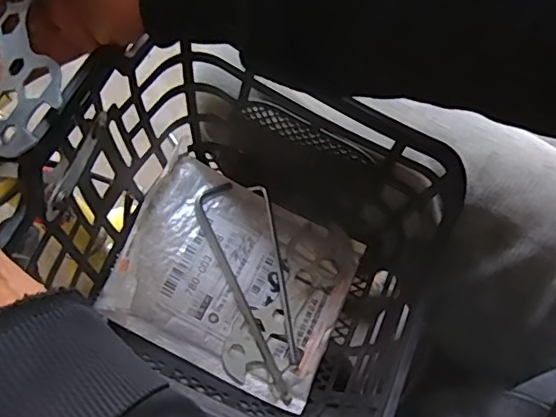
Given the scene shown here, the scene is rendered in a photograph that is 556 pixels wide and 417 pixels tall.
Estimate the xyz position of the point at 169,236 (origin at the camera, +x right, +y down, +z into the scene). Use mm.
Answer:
(-75, 19, 378)

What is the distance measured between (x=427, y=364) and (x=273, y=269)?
0.491 ft

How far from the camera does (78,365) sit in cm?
19.5

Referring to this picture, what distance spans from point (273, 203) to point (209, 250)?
62 mm

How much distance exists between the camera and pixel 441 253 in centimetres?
35.5

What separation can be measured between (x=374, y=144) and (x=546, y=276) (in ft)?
0.45

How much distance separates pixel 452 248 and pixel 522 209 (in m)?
0.05

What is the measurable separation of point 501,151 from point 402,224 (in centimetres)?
7.6

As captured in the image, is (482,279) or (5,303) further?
(482,279)

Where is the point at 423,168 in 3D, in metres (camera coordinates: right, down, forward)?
(0.085, -0.023, 0.324)

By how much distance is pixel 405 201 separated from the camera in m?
0.35

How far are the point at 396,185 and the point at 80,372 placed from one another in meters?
0.22

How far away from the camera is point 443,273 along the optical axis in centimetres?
36.0

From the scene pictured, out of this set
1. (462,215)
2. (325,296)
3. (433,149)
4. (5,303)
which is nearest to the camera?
(5,303)

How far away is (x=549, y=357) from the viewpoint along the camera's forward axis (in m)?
0.36

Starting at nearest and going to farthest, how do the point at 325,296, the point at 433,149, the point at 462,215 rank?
the point at 433,149 < the point at 462,215 < the point at 325,296

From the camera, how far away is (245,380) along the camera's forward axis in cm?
36.1

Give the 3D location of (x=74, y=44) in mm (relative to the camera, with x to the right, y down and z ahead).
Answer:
(-106, -86, 280)

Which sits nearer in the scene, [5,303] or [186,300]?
[5,303]

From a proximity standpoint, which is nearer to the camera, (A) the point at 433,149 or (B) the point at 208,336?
(A) the point at 433,149

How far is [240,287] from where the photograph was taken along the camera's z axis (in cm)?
37.7

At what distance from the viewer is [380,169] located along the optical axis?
340mm

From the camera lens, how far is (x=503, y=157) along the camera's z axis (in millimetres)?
347
